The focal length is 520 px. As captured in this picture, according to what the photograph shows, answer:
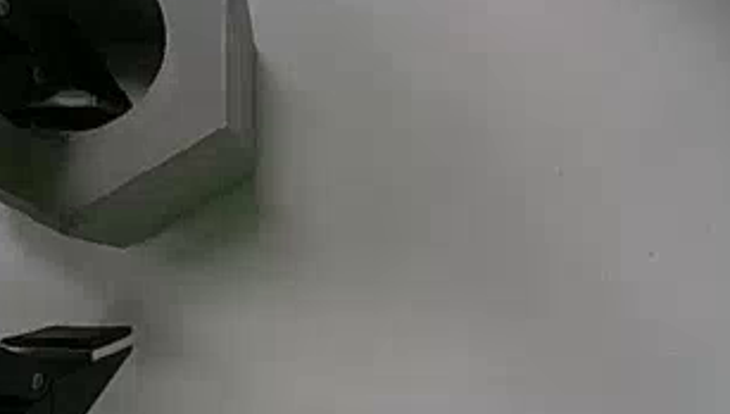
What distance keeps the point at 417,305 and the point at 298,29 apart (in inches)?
4.60

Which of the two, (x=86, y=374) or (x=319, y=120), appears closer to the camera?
(x=86, y=374)

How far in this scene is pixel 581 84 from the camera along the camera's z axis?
0.676 feet

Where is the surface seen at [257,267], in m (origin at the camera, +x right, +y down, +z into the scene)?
(-0.039, 0.022, 0.186)

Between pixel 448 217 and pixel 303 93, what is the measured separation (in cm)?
7.3

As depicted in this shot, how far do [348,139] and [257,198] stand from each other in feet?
0.134

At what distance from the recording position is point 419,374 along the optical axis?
0.180 metres

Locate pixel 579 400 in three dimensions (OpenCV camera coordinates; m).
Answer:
(0.076, 0.069, 0.183)

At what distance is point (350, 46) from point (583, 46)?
9.3 cm

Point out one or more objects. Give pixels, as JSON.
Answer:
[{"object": "hex nut", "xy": [193, 70]}]

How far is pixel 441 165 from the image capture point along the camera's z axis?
7.70 inches

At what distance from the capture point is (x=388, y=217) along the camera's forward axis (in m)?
0.190

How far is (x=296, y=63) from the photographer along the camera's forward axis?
202mm

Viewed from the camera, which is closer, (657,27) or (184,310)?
(184,310)

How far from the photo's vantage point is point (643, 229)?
0.197 m

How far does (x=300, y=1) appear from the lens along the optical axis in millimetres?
208

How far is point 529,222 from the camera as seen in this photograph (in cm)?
19.4

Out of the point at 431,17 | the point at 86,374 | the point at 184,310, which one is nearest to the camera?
the point at 86,374
